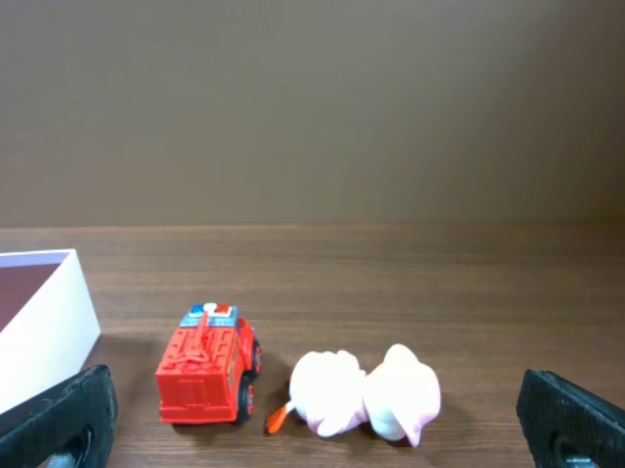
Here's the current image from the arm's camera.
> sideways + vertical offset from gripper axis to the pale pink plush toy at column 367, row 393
2.6 cm right, 15.2 cm down
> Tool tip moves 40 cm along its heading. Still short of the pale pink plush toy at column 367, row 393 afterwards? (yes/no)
no
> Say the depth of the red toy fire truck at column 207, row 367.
roughly 27.1 cm
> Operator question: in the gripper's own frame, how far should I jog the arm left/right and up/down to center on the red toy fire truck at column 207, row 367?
7.8 cm left, 12.1 cm down
